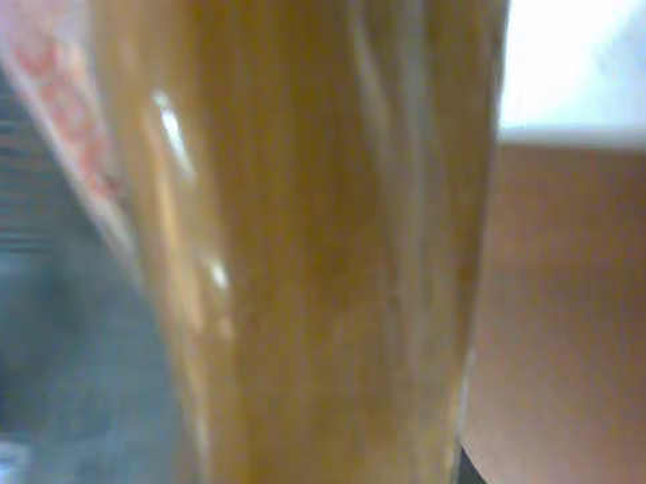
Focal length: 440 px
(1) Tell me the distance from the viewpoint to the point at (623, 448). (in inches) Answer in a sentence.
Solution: The depth at the point at (623, 448) is 15.4 in.
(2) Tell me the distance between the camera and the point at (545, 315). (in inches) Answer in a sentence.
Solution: The point at (545, 315) has a depth from the camera of 17.0 in.
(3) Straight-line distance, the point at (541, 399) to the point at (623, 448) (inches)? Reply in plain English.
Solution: Straight-line distance, the point at (541, 399) to the point at (623, 448): 3.3 in.
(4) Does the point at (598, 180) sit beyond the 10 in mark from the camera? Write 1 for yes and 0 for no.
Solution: 1
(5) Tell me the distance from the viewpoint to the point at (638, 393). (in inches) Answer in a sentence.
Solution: The point at (638, 393) lies at roughly 15.9 in from the camera.
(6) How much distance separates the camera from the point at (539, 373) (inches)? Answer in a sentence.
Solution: Seen from the camera, the point at (539, 373) lies at a depth of 16.3 in.
